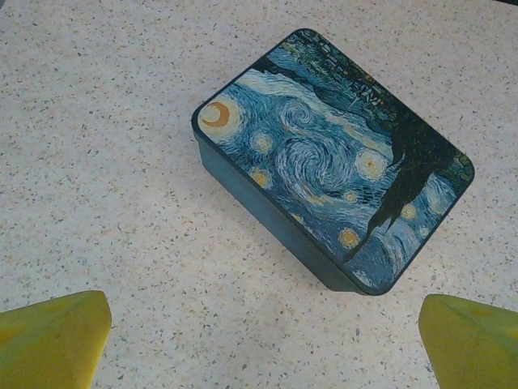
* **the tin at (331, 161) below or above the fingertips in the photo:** above
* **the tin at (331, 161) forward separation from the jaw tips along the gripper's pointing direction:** 13.5 centimetres
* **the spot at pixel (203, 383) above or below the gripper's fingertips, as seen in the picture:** below
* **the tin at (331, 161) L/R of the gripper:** right
